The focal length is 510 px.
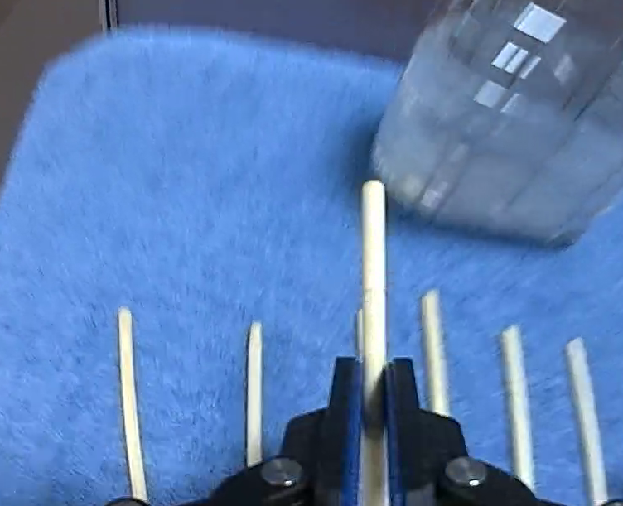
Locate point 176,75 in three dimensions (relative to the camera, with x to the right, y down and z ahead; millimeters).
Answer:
(-88, -111, 302)

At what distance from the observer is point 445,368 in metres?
0.234

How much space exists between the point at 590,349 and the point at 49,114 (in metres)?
0.345

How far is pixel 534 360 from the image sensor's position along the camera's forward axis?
0.242m

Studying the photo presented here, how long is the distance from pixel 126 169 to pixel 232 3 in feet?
0.475

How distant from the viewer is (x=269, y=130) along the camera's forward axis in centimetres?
29.1

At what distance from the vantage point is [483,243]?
275mm

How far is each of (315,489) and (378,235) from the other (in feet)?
0.250

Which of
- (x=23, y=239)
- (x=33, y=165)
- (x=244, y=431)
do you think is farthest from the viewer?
(x=33, y=165)

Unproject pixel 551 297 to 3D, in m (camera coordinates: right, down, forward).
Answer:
(0.134, 0.026, 0.263)

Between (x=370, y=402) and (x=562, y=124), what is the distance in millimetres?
172

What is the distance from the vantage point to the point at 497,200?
0.874 ft

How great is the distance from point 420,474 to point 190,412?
149 millimetres

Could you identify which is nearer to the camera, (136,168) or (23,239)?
(23,239)

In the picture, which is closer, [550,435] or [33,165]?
[550,435]

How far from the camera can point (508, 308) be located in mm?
256

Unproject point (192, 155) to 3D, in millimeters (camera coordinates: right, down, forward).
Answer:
(-67, -53, 273)

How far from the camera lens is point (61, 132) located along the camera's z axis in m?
0.268

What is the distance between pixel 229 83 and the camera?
1.003ft

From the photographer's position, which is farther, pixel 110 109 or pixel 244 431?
pixel 110 109

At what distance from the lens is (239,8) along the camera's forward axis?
323 mm

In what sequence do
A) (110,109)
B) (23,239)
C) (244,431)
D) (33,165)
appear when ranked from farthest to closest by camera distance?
(110,109), (33,165), (23,239), (244,431)
